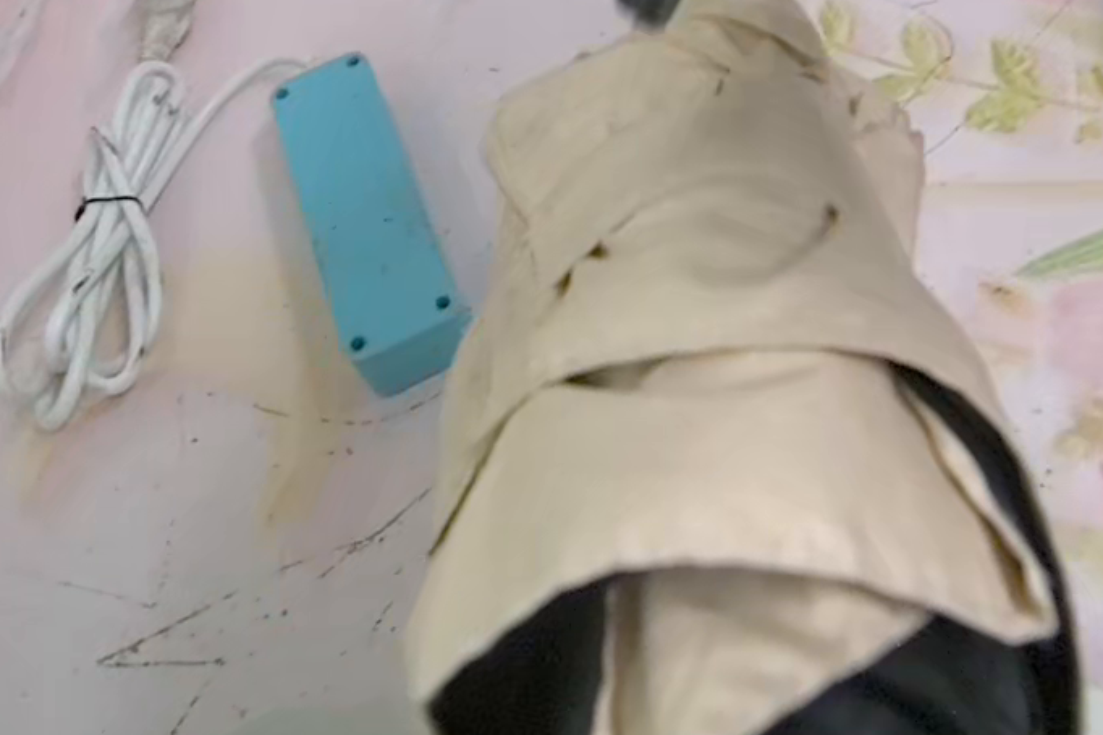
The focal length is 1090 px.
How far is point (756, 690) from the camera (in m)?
0.067
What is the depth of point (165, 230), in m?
0.520
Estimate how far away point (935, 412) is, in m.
0.085
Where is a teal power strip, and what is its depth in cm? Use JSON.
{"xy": [400, 314], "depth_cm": 43.2}
